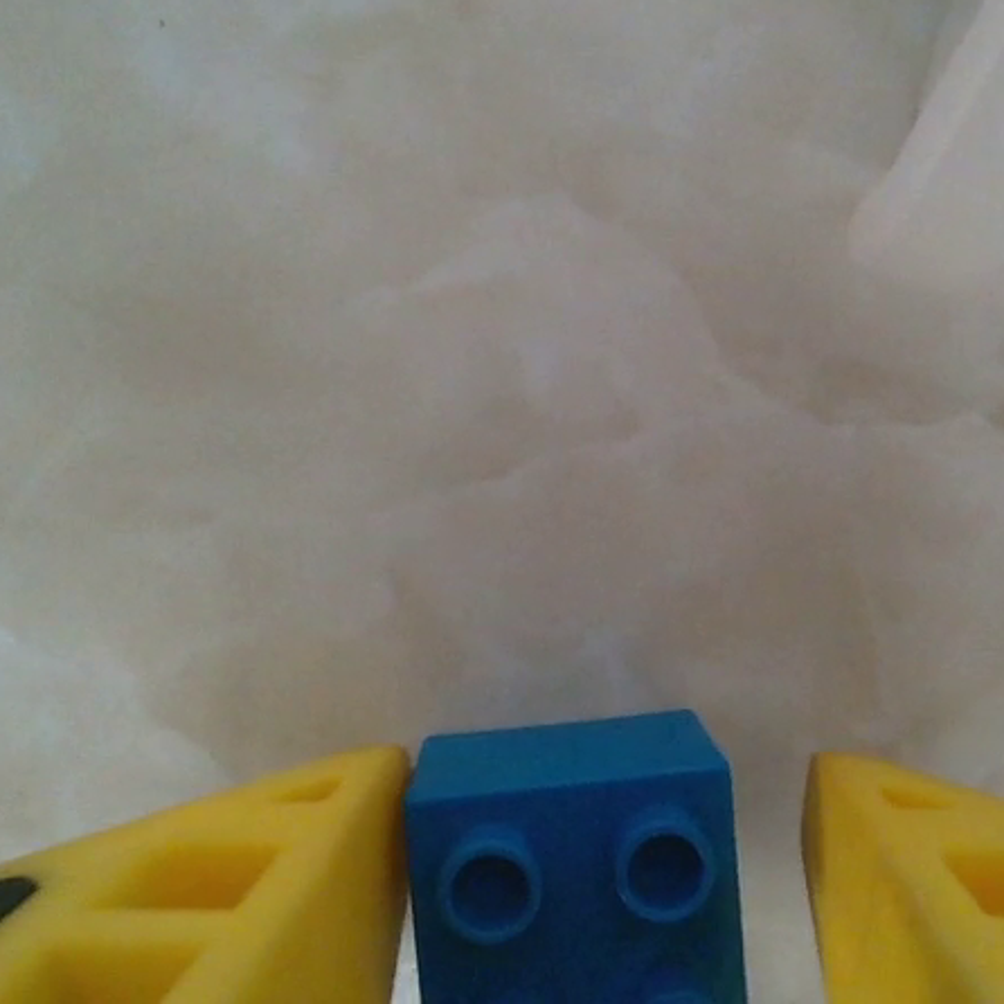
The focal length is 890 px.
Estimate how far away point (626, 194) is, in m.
0.103
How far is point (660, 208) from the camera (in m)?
0.103
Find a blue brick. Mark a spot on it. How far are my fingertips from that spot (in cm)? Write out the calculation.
Where the fingertips would meet: pixel (609, 794), depth ≈ 9.4 cm
Blue brick: pixel (575, 845), depth ≈ 8.2 cm
Ahead = object depth - fingertip depth = 8.2 - 9.4 = -1.2 cm
Right of the fingertips ≈ -0.3 cm
Down from the fingertips ≈ 0.0 cm
Distance = √(ahead² + right² + down²) = √((-1.2)² + (-0.3)² + 0.0²) = 1.2 cm
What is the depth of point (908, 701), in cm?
10.7
